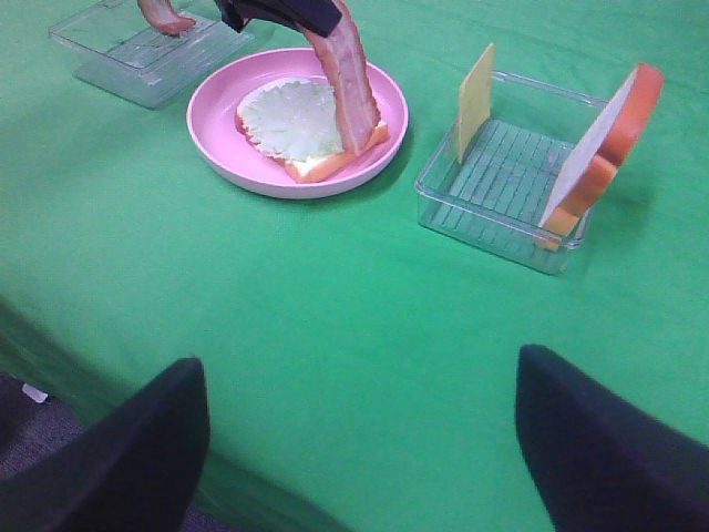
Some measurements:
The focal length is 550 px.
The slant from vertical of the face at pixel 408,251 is 90°.
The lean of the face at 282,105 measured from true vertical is 81°.
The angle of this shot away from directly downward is 38°.
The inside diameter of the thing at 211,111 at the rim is 0.199m.
